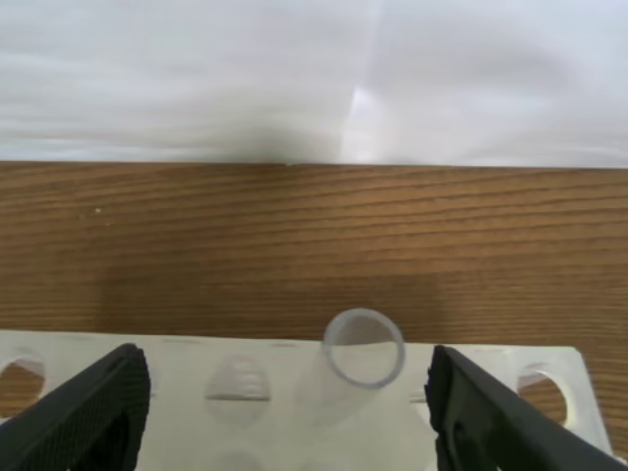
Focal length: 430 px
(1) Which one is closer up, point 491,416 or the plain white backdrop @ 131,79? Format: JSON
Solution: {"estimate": "point 491,416"}
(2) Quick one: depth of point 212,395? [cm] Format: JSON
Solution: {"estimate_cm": 11.8}
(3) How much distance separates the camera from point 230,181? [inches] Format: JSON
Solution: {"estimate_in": 10.6}
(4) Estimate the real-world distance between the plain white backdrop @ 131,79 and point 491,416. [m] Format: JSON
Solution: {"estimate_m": 0.227}
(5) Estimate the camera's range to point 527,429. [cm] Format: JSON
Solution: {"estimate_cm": 6.4}
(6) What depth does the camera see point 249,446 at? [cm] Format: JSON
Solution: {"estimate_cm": 11.5}
